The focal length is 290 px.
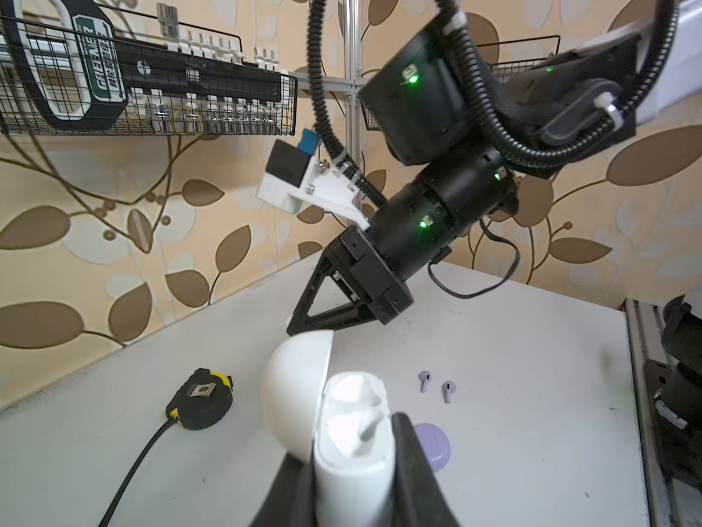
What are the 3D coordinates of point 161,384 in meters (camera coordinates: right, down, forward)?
(-0.286, 0.171, 0.446)

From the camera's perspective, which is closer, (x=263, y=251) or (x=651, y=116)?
(x=651, y=116)

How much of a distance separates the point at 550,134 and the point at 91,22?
17.41 inches

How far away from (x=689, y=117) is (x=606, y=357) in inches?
16.04

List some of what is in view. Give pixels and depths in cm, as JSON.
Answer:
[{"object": "white charging case", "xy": [355, 460], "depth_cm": 6.8}, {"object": "socket holder", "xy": [208, 77], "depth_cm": 40.4}]

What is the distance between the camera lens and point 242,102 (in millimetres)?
452

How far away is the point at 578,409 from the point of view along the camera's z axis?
0.390 meters

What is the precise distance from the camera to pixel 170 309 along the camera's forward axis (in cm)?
60.1

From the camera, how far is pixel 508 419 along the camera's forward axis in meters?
0.381

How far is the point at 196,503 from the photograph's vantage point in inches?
12.13

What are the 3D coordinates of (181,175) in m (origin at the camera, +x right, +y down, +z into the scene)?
(-0.319, -0.156, 0.559)

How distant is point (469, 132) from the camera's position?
0.194 m

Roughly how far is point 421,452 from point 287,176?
0.620 ft

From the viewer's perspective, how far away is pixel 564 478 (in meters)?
0.318

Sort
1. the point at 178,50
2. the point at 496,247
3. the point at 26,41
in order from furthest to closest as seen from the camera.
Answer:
the point at 496,247, the point at 178,50, the point at 26,41

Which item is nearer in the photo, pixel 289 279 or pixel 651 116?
pixel 651 116

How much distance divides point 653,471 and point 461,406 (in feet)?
0.666

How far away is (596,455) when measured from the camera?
0.338m
